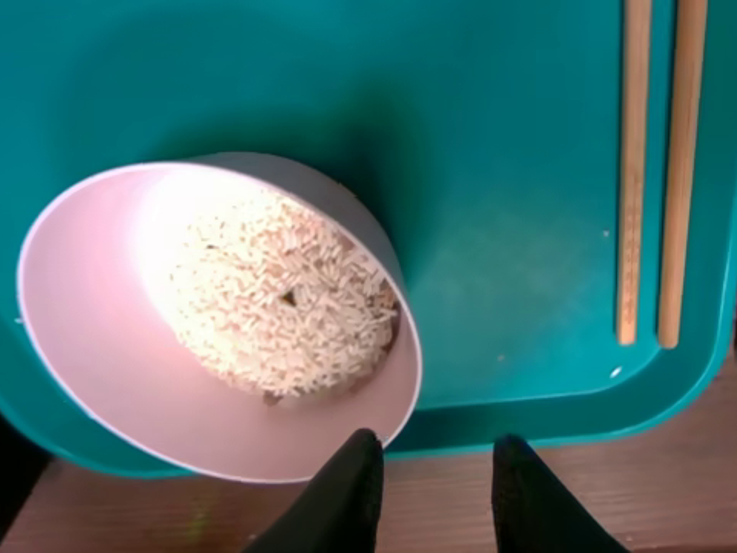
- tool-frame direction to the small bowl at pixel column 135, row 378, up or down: Down
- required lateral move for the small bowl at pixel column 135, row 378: Left
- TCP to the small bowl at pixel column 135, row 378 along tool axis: 7 cm
